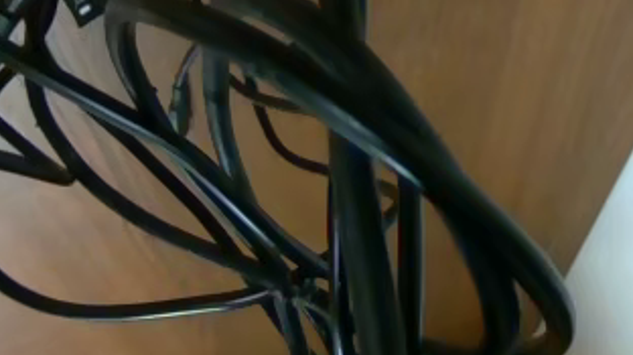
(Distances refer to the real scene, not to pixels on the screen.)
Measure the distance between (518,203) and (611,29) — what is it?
21.6 cm

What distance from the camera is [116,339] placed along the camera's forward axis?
2.068ft

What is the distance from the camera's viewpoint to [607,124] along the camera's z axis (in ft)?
1.674

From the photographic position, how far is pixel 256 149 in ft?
1.465

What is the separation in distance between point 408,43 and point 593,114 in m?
0.197

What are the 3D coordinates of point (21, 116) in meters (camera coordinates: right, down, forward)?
(-0.161, -0.034, 0.392)

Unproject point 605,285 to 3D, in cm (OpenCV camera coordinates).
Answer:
(31.3, 11.7, 67.7)

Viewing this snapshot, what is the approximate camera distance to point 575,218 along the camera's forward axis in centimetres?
64.7

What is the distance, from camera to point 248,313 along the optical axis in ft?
2.136

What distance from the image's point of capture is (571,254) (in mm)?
726

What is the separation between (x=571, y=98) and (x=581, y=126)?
0.151ft

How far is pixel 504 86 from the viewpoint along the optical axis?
440mm

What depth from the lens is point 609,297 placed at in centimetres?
67.3

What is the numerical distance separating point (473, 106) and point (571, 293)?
0.426 meters

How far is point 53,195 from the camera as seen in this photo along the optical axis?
43.6 cm

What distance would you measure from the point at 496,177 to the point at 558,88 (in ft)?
0.364

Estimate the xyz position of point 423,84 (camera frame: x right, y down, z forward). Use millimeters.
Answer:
(69, -60, 420)
